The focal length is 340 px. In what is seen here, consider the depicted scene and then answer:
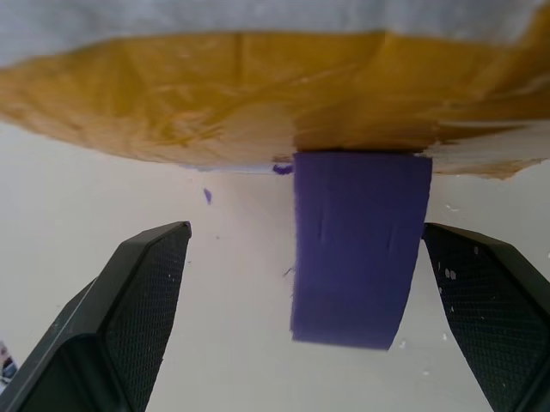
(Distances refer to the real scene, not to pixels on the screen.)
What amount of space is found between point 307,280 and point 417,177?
0.034 metres

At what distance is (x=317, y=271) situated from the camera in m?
0.080

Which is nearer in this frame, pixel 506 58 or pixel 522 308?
pixel 506 58

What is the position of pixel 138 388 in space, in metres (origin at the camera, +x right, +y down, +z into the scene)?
(-0.028, 0.037, 0.068)

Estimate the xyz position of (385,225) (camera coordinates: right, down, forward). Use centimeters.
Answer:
(2.4, 0.4, 7.6)

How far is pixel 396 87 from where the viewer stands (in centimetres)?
4.9

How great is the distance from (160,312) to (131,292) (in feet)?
0.051

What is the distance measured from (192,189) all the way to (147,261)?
0.365ft

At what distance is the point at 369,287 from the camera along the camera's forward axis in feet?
0.262

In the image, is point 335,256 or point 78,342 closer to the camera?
point 78,342

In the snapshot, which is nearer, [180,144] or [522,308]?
[522,308]

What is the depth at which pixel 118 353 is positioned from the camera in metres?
0.061

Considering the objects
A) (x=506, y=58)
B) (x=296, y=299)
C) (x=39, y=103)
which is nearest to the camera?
(x=506, y=58)

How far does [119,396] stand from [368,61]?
0.229 feet

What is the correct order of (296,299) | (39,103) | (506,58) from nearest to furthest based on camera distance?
(506,58)
(39,103)
(296,299)

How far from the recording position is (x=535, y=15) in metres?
0.038

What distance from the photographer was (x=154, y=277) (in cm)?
7.6

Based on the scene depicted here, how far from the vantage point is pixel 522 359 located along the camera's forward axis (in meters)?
0.063

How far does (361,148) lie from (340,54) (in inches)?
1.40

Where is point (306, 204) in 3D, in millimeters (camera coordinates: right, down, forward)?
(7, 0, 78)

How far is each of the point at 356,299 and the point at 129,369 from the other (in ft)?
0.167

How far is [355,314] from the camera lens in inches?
3.25

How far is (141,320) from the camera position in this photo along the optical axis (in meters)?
0.070
